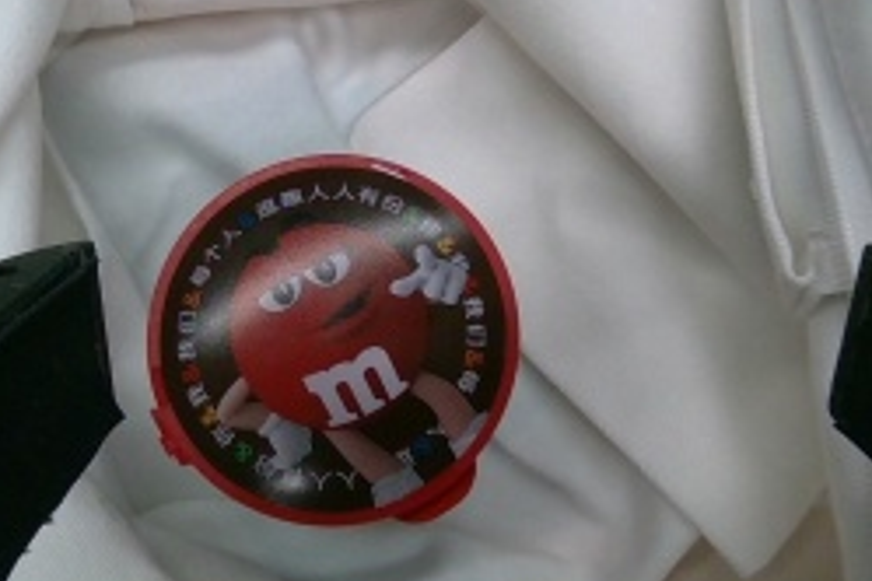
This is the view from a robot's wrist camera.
Would you be wrong to say the white tote bag at (12, 40) is in neither the centre nor the left of the picture?
Yes

If an object sitting exactly at the photo's centre swapped places with the white tote bag at (12, 40), which way would that object move, left or right?
Left

